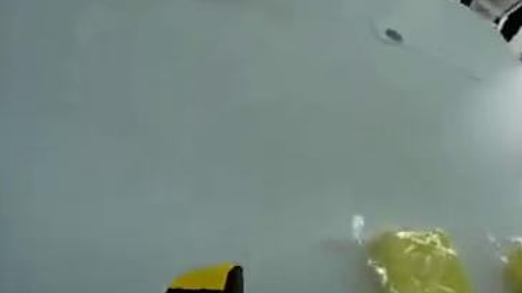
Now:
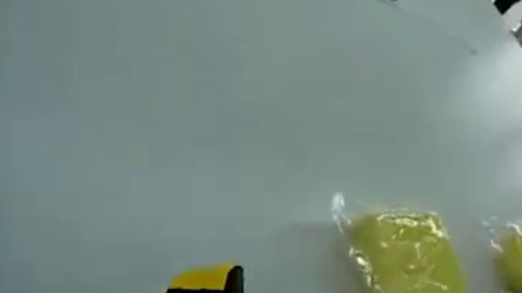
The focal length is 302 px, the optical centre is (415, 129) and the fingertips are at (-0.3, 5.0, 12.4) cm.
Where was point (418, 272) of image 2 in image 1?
[428, 278]
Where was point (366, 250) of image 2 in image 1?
[383, 260]
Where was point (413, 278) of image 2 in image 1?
[423, 283]
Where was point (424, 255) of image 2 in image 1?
[432, 264]
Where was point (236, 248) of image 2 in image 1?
[249, 260]
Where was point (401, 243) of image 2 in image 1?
[413, 255]
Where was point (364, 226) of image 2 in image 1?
[381, 241]
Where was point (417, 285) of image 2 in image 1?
[428, 289]
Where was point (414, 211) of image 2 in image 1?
[423, 229]
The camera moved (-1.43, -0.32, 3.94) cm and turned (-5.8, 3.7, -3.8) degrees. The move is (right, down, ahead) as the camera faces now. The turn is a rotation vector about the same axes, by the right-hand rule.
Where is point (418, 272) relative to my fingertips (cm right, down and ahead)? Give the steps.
Same point in image 1: (428, 278)
Lens distortion: too large to triangulate
Depth by eye ≈ 19.4 cm
Right of the camera ≈ 0.2 cm
Down from the camera ≈ 9.9 cm
Offset = (right, down, depth) - fingertips = (0.2, 9.9, 19.4) - (-0.3, 5.0, 12.4) = (0.5, 4.9, 7.0) cm
Between the fingers? no
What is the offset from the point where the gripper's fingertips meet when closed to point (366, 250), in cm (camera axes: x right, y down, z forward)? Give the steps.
Same point in image 1: (383, 260)
Lens distortion: too large to triangulate
Depth by eye ≈ 18.4 cm
Right of the camera ≈ -3.2 cm
Down from the camera ≈ 7.9 cm
Offset = (right, down, depth) - fingertips = (-3.2, 7.9, 18.4) - (-0.3, 5.0, 12.4) = (-2.9, 2.9, 6.0) cm
Between the fingers? no
